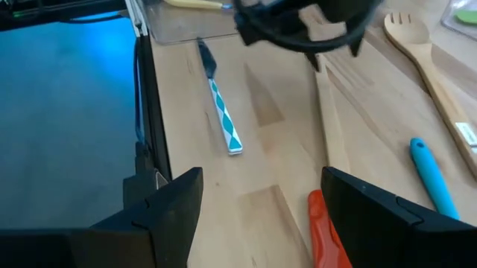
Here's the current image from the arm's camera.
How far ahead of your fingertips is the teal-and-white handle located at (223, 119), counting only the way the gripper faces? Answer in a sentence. I'd say 6.2 inches.
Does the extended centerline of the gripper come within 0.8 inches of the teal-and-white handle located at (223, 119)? no
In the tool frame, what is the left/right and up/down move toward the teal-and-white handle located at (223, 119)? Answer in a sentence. Shift 1.3 inches to the left and 0.9 inches down.
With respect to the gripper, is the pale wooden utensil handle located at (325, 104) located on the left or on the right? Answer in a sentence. The answer is right.
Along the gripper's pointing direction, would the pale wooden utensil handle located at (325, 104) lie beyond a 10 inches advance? no
